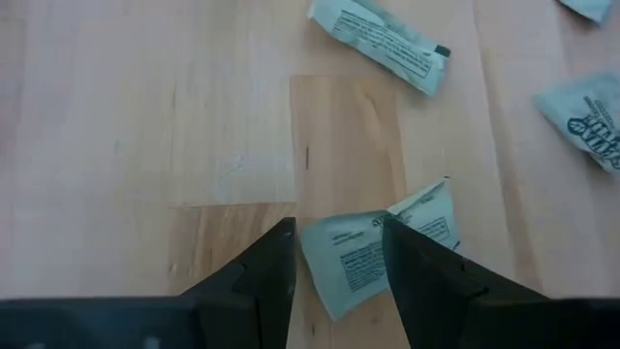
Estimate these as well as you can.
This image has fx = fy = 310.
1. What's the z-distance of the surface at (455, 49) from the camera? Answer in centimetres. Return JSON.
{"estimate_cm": 13.5}
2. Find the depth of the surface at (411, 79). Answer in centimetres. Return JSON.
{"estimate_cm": 12.5}
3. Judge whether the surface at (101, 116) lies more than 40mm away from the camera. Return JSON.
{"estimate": true}
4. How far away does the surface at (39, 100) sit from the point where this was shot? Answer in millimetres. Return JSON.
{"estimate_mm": 100}
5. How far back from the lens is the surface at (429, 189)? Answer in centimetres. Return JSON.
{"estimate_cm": 12.3}
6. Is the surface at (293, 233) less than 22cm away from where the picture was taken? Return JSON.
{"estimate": true}
